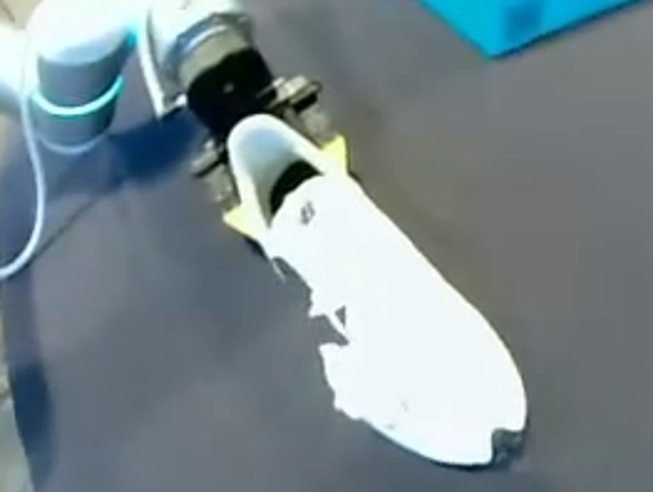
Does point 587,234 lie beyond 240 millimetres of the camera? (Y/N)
Y
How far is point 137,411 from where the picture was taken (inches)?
About 17.4 inches.
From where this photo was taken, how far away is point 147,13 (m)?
Roughly 0.460 metres from the viewpoint.
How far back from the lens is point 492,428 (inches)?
Its depth is about 11.0 inches.
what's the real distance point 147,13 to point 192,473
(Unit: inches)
approx 16.1 inches
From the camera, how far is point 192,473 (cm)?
39.6 centimetres, roughly.
